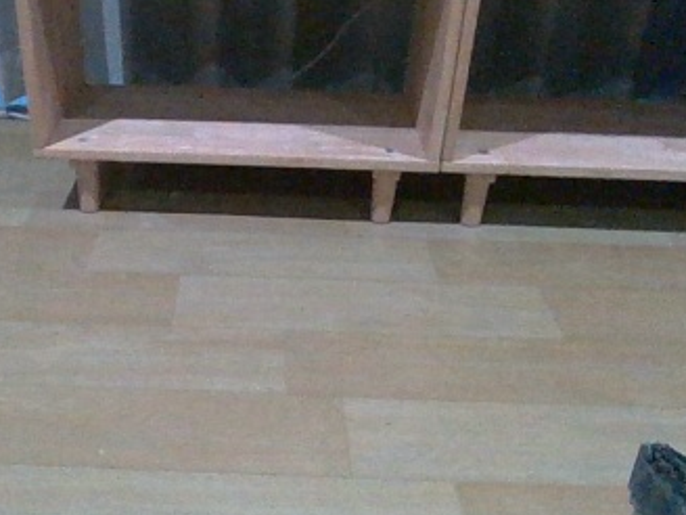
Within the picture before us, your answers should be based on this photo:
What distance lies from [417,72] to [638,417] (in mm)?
699

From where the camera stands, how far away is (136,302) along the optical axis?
1062 mm

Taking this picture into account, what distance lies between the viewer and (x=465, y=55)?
120.9 cm

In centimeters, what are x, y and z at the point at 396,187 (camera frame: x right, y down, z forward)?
(8.5, -11.7, 143.8)

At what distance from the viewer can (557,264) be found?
1259mm

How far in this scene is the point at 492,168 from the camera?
1300 mm

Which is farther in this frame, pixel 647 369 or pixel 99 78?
pixel 99 78

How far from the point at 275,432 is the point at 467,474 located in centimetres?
19.9

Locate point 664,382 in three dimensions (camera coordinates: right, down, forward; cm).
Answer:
(37.1, 14.6, 102.8)

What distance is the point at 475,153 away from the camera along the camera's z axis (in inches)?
52.25

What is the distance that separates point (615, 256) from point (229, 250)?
1.880ft

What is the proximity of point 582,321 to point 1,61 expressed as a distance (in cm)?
112.9

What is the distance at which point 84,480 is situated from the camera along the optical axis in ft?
2.57

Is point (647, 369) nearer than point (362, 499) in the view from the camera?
No

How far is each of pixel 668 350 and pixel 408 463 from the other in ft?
1.36

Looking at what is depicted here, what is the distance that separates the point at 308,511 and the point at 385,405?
0.605 feet

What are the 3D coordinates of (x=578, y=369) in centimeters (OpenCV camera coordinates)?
(27.6, 13.4, 103.4)

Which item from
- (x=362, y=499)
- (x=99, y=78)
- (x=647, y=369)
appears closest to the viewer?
(x=362, y=499)

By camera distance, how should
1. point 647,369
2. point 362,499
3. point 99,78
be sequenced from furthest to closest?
point 99,78 > point 647,369 > point 362,499

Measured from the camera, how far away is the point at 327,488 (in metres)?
0.81

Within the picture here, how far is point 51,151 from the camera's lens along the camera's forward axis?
4.046 feet

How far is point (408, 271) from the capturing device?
120.0cm

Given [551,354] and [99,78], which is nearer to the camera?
[551,354]
